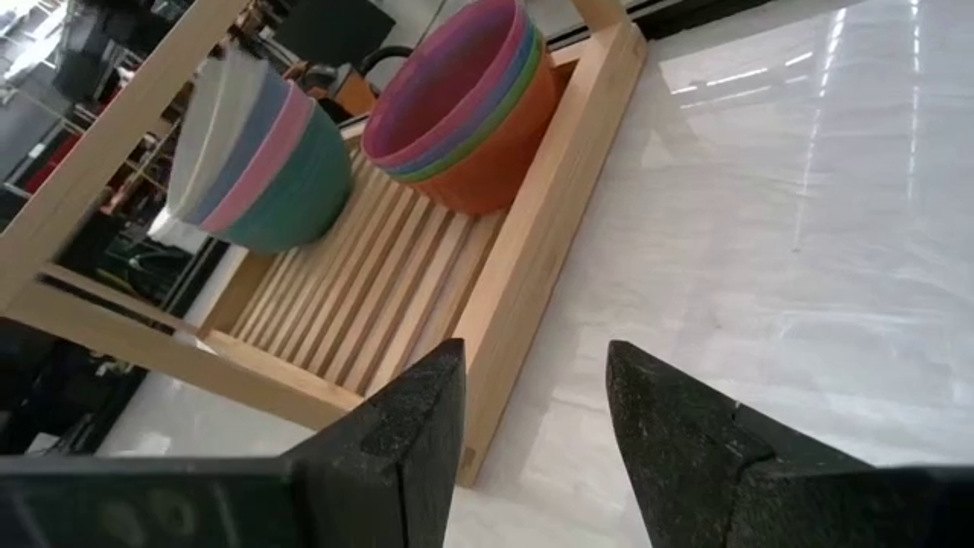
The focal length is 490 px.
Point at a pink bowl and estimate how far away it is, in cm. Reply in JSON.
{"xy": [289, 127], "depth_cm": 38.0}
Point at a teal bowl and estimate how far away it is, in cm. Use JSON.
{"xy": [292, 213], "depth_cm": 40.4}
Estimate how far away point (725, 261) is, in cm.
18.3
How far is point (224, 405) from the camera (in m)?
0.405
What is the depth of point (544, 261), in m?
0.224
